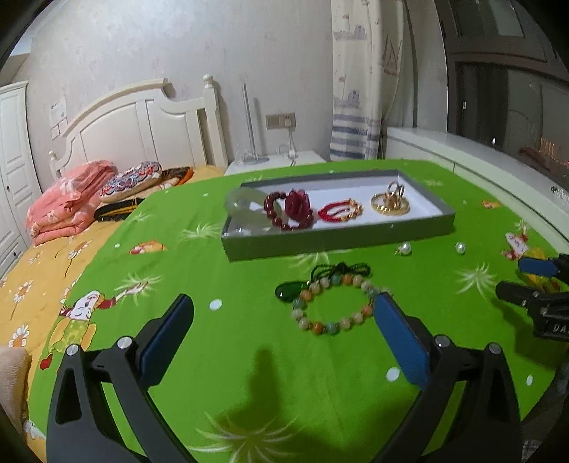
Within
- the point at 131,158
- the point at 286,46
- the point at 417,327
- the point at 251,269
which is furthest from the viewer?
the point at 131,158

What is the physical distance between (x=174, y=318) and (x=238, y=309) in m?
0.102

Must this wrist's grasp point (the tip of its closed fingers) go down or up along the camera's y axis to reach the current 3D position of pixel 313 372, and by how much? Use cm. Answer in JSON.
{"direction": "down", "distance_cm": 6.0}

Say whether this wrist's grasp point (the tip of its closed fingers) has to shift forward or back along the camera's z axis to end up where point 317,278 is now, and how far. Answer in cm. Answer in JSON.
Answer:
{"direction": "forward", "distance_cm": 7.0}

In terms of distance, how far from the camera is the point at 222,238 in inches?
8.76

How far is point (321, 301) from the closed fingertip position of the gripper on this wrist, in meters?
0.066

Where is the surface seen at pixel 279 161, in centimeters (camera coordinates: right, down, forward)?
(-2.1, -37.8, 110.7)

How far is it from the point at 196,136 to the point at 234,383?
4.257ft

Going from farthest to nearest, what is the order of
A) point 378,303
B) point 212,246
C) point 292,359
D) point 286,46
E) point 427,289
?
point 286,46
point 212,246
point 427,289
point 292,359
point 378,303

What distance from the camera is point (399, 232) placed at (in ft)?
0.739

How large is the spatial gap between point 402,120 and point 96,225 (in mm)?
1529

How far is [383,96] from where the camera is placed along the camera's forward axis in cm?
65.0

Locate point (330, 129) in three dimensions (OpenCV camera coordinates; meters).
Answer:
(0.290, -0.650, 1.228)

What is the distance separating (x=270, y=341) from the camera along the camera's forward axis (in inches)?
6.11

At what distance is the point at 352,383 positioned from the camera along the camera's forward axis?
11.7cm

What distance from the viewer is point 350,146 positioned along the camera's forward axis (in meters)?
0.953

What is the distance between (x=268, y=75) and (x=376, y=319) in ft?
4.355

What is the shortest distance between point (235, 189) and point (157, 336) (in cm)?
23.6

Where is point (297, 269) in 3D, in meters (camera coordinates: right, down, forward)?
(0.014, 0.036, 0.219)

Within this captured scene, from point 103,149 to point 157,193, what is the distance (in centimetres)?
115.1

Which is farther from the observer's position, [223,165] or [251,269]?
[223,165]

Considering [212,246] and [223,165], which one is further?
[223,165]

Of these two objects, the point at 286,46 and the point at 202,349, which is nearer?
the point at 202,349

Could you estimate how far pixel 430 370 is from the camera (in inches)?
2.10

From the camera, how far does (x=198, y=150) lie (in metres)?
1.173

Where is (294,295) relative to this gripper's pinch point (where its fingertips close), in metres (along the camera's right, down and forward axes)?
(0.010, 0.019, 0.056)

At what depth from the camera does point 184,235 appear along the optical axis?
297 mm
